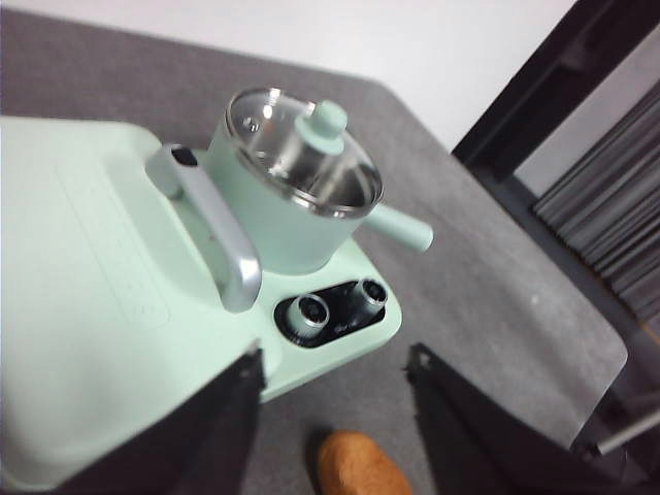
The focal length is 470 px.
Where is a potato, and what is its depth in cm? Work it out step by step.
Location: (360, 465)
Opposite edges: (317, 462), (393, 462)
Span in the image = 393 - 317 = 76 px
Physical span ≈ 6.1 cm
Depth = focal length · physical span / span in the image = 470 · 6.1 / 76 = 37.7 cm
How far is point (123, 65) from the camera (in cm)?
60.7
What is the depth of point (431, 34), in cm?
109.6
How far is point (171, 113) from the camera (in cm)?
59.1
